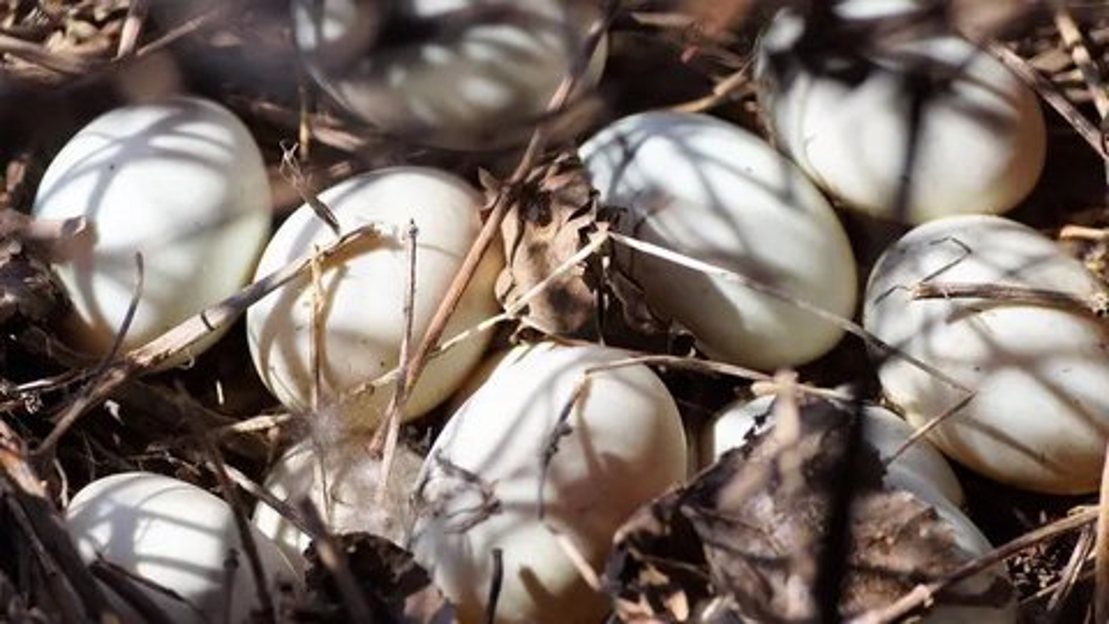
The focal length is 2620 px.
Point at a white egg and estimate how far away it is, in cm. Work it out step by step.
Position in the image: (728, 232)
Opposite edges: (615, 123), (832, 345)
Apparent size = √((832 - 615)² + (345 - 123)²) = 310 px
Real size ≈ 5.7 cm
Depth = focal length · real size / apparent size = 2620 · 5.7 / 310 = 48.2 cm
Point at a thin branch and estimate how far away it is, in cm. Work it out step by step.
Position in the image: (791, 301)
Opposite edges: (611, 232), (971, 394)
Apparent size = √((971 - 611)² + (394 - 232)²) = 395 px
Real size ≈ 7.0 cm
Depth = focal length · real size / apparent size = 2620 · 7.0 / 395 = 46.4 cm
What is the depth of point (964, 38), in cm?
49.5
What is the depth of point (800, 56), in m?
0.49
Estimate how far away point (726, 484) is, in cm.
42.0
